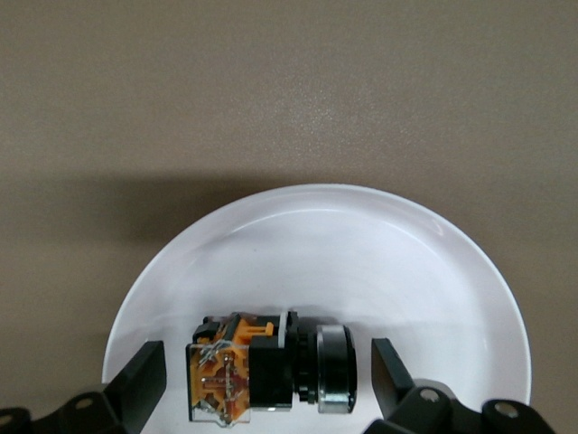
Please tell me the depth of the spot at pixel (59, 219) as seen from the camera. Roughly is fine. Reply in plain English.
It's 15 cm away.
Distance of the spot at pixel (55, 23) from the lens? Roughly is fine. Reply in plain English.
I'd say 14 cm.
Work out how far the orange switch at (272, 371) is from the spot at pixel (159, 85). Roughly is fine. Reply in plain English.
13 cm
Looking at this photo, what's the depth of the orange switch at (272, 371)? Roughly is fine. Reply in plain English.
Roughly 14 cm from the viewpoint.
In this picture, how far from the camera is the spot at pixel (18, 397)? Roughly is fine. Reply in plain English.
16 cm from the camera.
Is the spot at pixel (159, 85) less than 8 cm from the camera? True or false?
false
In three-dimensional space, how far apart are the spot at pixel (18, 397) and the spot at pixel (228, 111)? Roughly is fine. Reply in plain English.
Approximately 17 cm.
